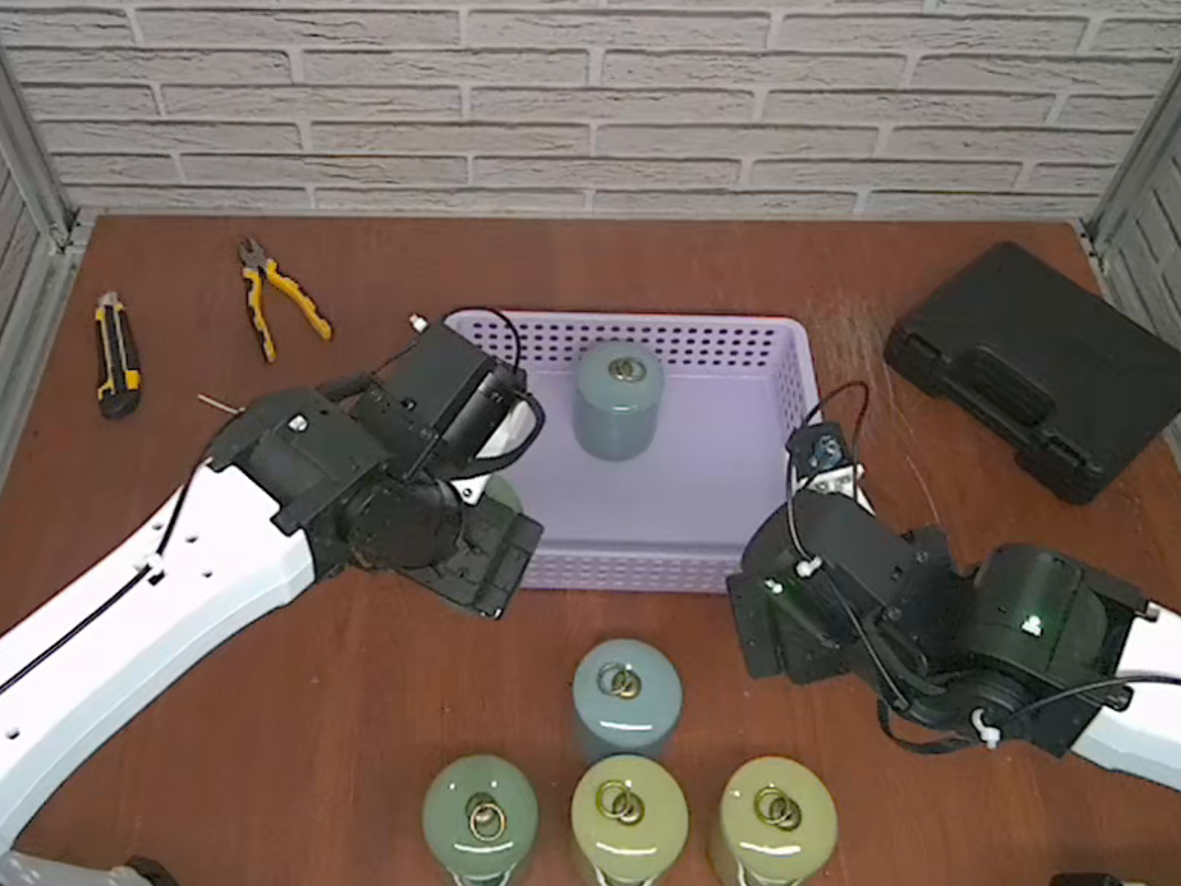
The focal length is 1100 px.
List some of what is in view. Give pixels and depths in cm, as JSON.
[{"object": "yellow black utility knife", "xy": [117, 358], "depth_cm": 108.9}, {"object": "black plastic tool case", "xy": [1063, 385], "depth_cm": 102.3}]
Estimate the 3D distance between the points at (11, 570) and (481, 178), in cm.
61.1
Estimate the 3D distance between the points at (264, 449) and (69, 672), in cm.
12.5
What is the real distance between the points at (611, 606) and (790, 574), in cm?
42.1
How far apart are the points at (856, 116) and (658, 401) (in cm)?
39.6
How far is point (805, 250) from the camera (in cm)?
121.8
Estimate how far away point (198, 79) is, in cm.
112.8
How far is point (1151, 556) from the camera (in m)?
0.981
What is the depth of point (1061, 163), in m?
1.212
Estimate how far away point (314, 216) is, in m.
1.245
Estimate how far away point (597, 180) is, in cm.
122.9
